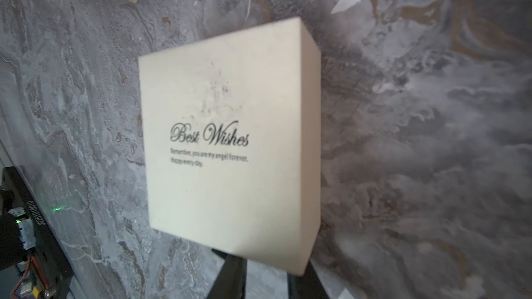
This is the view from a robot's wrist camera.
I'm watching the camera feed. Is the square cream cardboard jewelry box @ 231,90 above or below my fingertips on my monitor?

Above.

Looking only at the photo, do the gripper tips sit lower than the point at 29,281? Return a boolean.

False.

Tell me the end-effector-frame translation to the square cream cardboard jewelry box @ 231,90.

0.015 metres left, 0.069 metres up and 0.011 metres forward.

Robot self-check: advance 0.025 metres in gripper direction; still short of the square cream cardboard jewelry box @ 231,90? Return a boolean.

False

